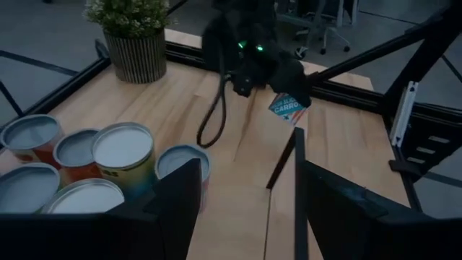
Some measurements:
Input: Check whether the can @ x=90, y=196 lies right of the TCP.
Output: No.
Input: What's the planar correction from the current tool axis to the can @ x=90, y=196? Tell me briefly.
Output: Shift 14.6 centimetres to the left and 7.7 centimetres down.
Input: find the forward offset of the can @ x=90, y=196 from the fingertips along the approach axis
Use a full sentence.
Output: The can @ x=90, y=196 lies ahead of the gripper tips, along the gripper axis, by 9.0 centimetres.
